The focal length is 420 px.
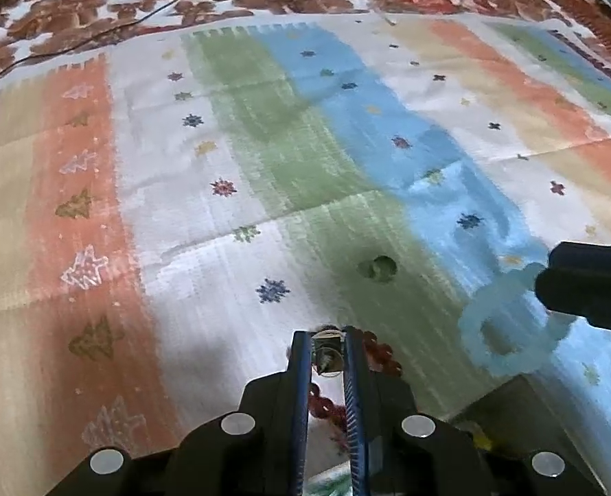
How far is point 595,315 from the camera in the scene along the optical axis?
118mm

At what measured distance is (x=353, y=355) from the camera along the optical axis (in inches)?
4.20

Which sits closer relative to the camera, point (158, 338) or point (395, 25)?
point (158, 338)

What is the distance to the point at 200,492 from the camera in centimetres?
6.0

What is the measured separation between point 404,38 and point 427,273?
0.480m

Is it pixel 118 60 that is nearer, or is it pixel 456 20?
pixel 118 60

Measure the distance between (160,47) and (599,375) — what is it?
647 mm

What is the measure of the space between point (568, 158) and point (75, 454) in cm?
57.4

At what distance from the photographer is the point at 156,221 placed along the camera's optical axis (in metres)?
0.332

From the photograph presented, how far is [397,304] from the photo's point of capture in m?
0.300

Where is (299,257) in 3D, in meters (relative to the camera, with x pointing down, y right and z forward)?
(0.007, -0.004, 0.321)

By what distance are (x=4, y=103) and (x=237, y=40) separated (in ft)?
1.144

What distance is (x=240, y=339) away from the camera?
0.272m

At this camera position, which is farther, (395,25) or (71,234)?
(395,25)

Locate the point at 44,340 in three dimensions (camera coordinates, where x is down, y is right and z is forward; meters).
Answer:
(0.066, -0.186, 0.253)

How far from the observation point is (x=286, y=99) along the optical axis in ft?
1.523

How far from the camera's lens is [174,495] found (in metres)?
0.059

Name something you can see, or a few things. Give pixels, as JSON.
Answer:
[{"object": "small green ring", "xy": [382, 267]}, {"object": "small gold ring", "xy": [328, 355]}]
